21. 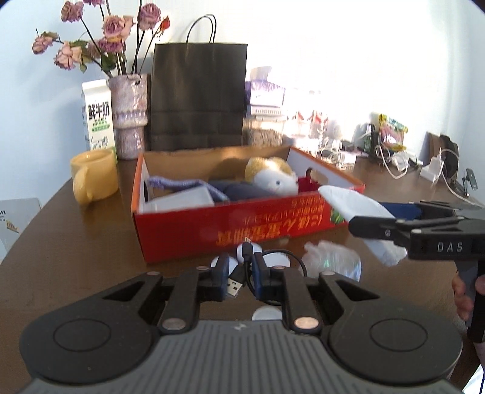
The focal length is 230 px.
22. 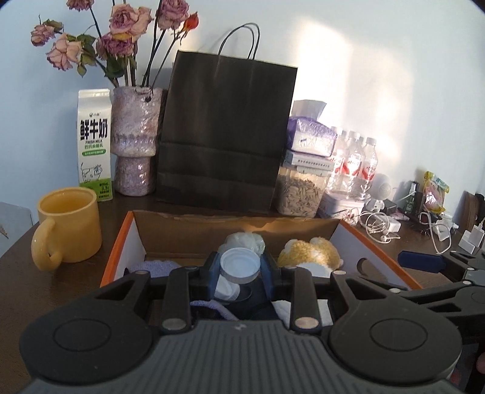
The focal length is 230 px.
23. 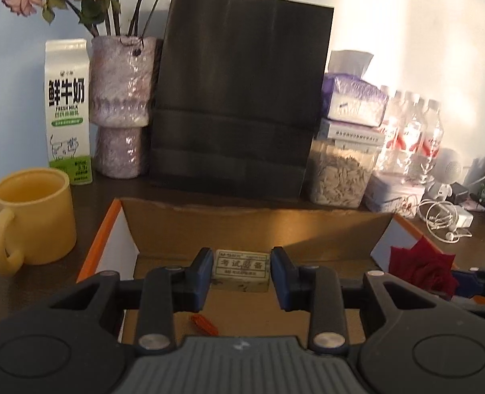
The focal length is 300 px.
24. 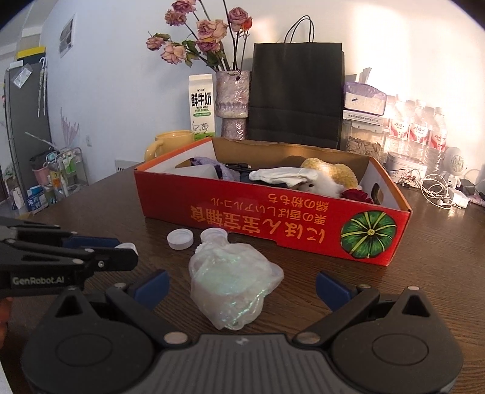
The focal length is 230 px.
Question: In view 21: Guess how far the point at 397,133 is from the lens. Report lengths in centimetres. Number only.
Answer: 81.7

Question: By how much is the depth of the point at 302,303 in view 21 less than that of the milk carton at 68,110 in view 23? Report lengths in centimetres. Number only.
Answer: 31.2

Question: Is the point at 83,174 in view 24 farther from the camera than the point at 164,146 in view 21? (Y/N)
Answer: Y.

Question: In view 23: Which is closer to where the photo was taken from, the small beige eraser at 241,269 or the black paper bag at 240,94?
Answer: small beige eraser

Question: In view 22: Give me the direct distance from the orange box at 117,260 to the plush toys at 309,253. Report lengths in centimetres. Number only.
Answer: 21.9

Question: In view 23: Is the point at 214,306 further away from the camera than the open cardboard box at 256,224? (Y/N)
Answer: N.

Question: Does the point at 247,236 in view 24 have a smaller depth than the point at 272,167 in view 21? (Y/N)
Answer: Y.

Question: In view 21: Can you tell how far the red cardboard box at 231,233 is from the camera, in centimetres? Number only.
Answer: 26.1

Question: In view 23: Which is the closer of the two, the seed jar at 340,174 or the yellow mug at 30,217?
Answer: yellow mug

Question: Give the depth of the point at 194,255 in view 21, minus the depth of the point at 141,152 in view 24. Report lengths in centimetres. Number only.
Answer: -81.1

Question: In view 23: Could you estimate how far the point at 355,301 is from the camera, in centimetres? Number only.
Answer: 9.5

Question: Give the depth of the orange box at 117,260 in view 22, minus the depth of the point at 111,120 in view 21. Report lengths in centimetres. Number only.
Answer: -30.9

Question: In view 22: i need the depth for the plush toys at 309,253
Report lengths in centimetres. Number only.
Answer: 26.9

